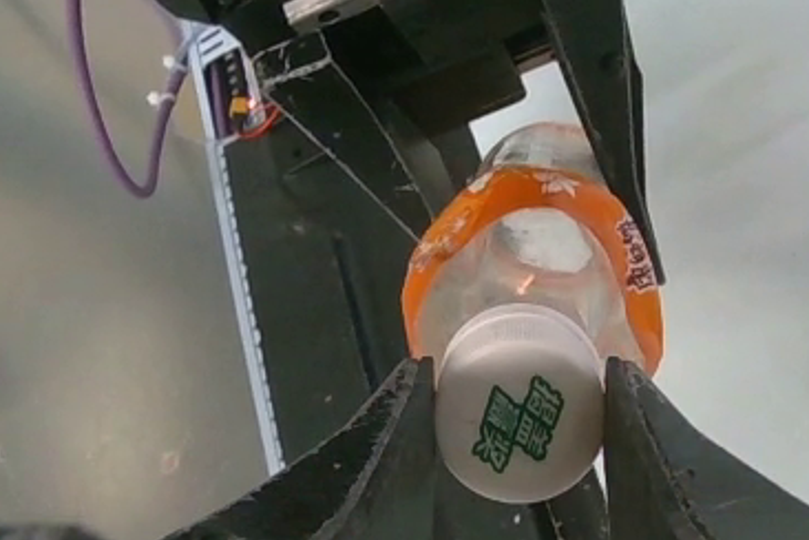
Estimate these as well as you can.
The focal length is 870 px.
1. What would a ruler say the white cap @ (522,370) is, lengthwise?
3.3 centimeters
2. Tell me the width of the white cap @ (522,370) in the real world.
2.2 centimeters
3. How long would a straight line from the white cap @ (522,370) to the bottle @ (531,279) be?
4.0 centimeters
